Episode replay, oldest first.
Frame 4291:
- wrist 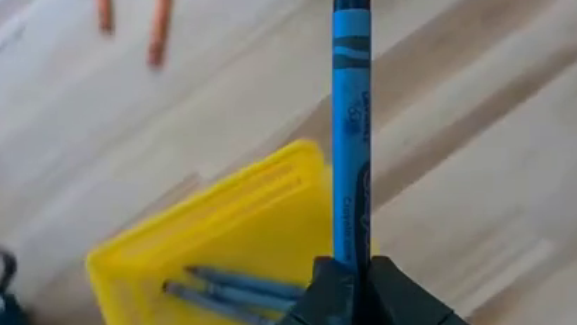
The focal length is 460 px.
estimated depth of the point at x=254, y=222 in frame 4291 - 312 millimeters
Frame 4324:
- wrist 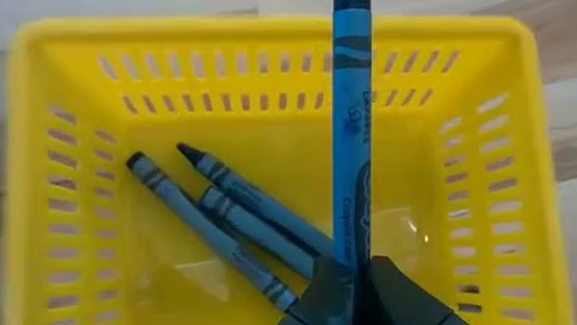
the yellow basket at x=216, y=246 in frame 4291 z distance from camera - 313 millimeters
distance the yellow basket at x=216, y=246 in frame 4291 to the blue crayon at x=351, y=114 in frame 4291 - 236 millimeters
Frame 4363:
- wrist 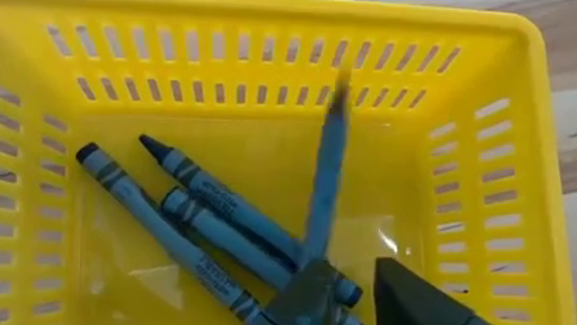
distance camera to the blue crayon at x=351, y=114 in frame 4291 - 97 millimeters
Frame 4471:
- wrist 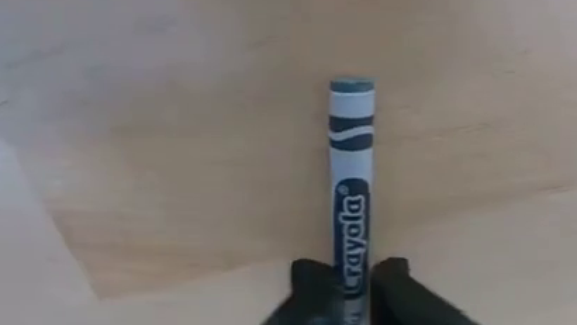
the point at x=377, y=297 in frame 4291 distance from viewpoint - 79 millimeters
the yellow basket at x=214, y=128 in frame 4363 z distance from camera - 168 millimeters
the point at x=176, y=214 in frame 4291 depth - 269 millimeters
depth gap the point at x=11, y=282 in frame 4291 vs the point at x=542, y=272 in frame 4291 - 68 millimeters
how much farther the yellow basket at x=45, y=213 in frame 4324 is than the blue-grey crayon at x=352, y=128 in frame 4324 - 35 millimeters
